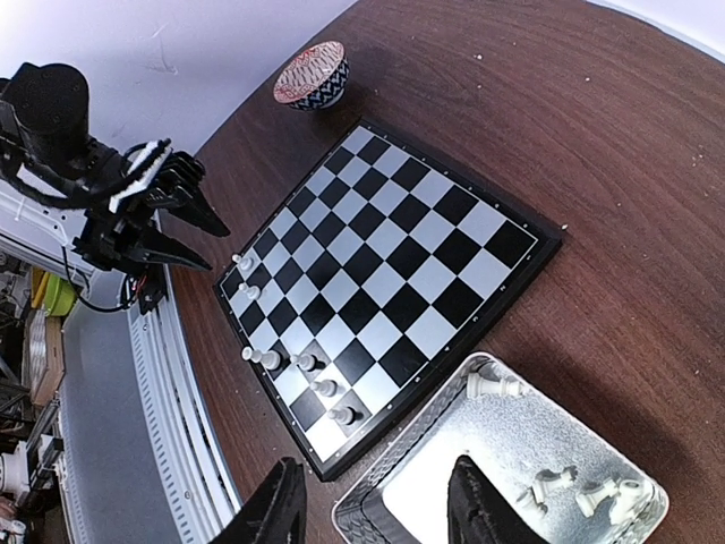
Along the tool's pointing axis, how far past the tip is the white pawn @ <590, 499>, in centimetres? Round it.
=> 5
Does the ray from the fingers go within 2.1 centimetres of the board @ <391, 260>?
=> No
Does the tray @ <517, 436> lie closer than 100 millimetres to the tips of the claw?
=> No
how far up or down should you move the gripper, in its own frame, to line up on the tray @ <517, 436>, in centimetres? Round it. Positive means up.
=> -12
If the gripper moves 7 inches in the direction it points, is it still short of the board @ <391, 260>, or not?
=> Yes
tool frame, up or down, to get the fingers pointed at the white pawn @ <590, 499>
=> down
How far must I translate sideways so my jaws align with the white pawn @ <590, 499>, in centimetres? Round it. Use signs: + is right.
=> 15
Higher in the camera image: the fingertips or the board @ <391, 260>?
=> The board @ <391, 260>
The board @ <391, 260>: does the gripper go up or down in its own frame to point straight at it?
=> down
